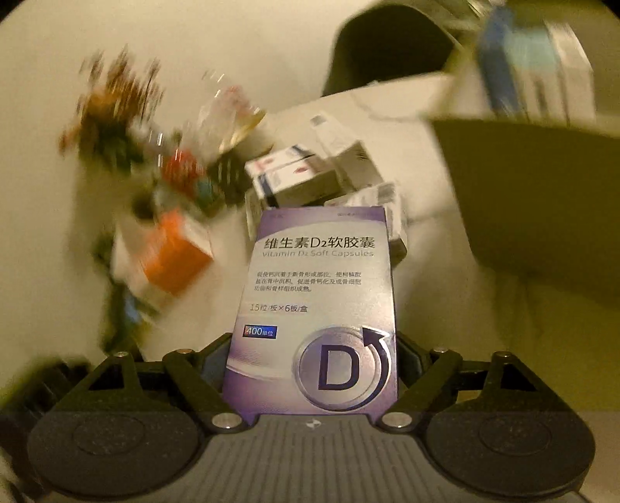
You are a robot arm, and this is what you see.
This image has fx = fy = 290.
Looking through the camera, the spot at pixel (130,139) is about 449 mm away.
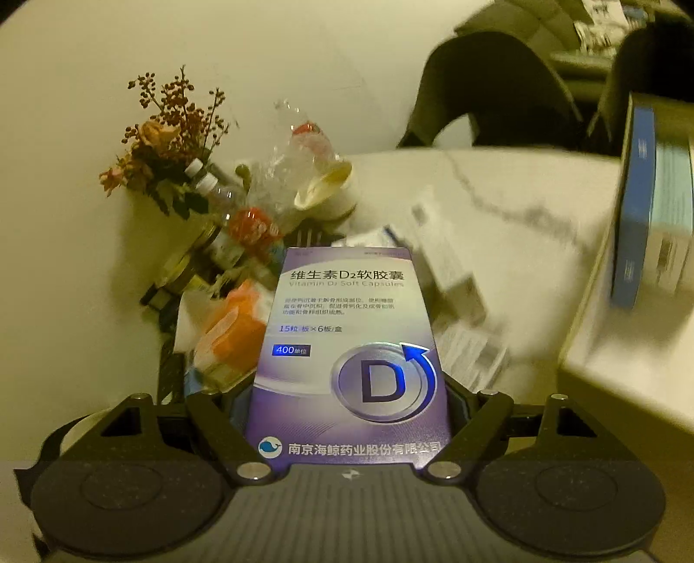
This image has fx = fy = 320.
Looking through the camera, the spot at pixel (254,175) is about 520 mm away.
